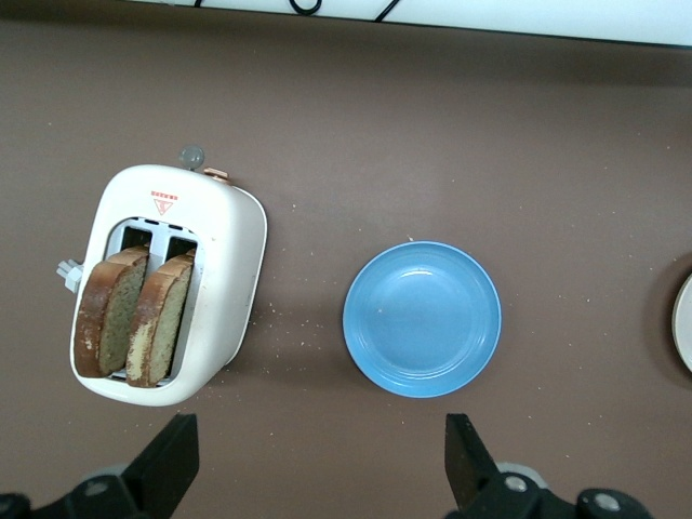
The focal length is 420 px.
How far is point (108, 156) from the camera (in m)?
0.523
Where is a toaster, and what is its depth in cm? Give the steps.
Pixel: (169, 210)
Edges: (129, 403), (181, 168)
Size in the image = √((181 − 129)² + (403 − 168)²) = 241 px
Real size ≈ 21.8 cm
Distance from the camera = focal length × real size / size in the image = 420 × 21.8 / 241 = 38.0 cm
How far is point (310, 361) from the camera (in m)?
0.547
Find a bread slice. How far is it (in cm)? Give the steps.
Pixel: (116, 278)
Edges: (92, 376), (120, 252)
Size in the image = √((120 − 92)² + (376 − 252)²) = 127 px
Real size ≈ 10.2 cm
Distance from the camera = focal length × real size / size in the image = 420 × 10.2 / 127 = 33.7 cm
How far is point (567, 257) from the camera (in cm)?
55.2
